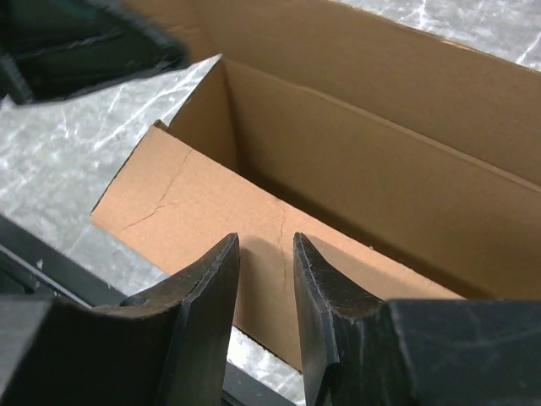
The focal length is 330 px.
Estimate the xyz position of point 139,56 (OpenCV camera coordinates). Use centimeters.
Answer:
(-7.1, -7.5, 17.1)

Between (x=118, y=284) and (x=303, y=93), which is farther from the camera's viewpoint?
(x=118, y=284)

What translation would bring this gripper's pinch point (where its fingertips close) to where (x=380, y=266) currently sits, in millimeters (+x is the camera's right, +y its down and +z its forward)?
(49, 9, -9)

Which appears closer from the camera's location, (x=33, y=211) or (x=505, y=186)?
(x=505, y=186)

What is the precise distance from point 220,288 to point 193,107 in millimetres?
129

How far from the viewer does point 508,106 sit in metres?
0.119

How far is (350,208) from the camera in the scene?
239 millimetres

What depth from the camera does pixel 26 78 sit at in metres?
0.151

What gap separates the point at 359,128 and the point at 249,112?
0.261 feet

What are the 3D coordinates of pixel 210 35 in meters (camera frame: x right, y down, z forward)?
(-0.037, -0.091, 0.181)

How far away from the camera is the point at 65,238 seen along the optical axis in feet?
1.212

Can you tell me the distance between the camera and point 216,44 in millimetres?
185

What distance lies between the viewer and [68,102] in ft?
1.404

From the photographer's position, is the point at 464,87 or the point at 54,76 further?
the point at 54,76

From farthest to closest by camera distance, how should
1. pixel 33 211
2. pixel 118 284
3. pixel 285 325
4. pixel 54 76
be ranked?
pixel 33 211
pixel 118 284
pixel 54 76
pixel 285 325

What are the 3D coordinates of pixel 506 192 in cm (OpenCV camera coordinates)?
(10.8, -0.4, 15.4)

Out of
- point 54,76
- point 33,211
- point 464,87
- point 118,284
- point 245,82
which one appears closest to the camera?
point 464,87

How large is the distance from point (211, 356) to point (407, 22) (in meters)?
0.438

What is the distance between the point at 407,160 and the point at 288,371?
0.226 m

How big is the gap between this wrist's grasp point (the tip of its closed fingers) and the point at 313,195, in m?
0.116

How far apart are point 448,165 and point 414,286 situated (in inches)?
2.44

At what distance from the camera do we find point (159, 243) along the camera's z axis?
15.5 centimetres

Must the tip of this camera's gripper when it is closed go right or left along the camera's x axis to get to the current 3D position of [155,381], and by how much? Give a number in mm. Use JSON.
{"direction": "left", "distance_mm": 17}

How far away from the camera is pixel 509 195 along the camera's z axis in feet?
0.508

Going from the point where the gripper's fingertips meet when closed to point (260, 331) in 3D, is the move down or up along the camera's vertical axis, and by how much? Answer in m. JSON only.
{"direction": "down", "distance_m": 0.037}

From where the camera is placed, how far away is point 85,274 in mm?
353

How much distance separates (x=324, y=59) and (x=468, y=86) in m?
0.063
